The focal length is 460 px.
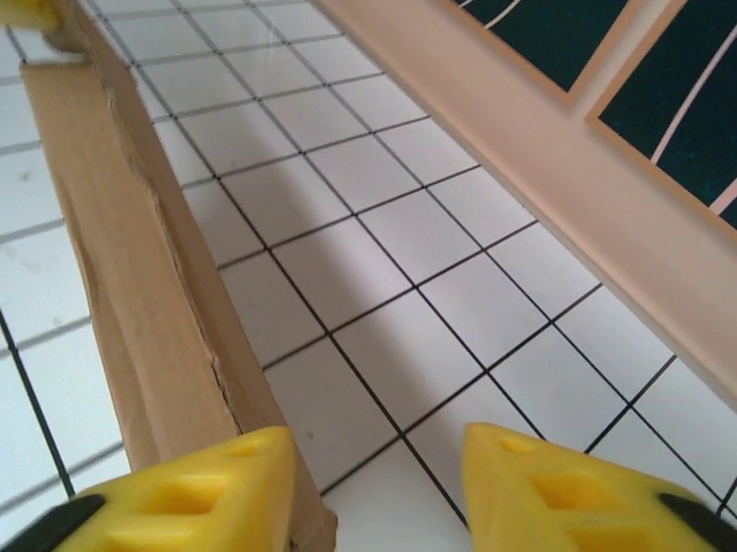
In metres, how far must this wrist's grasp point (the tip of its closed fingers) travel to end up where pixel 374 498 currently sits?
0.25

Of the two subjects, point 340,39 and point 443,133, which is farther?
point 340,39

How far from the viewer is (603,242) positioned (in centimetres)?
51.1

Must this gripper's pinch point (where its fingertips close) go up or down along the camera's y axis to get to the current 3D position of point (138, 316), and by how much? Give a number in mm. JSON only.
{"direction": "up", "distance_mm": 20}

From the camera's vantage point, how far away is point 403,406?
35.9 cm

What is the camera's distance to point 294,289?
0.40 meters

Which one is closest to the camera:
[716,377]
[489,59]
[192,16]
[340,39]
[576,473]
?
[576,473]

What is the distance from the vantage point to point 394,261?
0.44 metres

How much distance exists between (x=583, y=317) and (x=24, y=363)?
478mm

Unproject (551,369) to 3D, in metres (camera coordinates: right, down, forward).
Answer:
(0.167, 0.081, 0.413)

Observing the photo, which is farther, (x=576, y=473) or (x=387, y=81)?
(x=387, y=81)

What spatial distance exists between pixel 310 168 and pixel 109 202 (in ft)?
0.99

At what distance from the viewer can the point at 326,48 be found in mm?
632

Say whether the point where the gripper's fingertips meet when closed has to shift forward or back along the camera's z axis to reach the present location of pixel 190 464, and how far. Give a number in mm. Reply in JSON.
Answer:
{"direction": "back", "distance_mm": 20}

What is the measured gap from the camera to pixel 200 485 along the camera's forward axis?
0.233 ft

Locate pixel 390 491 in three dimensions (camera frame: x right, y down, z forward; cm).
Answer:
(1.6, 14.9, 32.0)

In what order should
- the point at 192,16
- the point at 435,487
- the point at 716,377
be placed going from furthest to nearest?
the point at 192,16 > the point at 716,377 > the point at 435,487

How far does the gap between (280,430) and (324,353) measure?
286 mm

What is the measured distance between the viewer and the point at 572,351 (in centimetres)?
43.1

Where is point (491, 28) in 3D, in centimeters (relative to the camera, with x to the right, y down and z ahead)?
(14.3, -29.5, 52.6)

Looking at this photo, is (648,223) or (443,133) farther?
(443,133)

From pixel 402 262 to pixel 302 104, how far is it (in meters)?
0.25

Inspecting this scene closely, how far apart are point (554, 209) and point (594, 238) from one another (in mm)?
57

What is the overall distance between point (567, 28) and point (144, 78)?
0.46 m

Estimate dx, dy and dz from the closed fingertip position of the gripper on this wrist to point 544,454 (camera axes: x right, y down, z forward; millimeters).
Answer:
(27, -6, -19)

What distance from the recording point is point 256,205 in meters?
0.44

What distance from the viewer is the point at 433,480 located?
332 millimetres
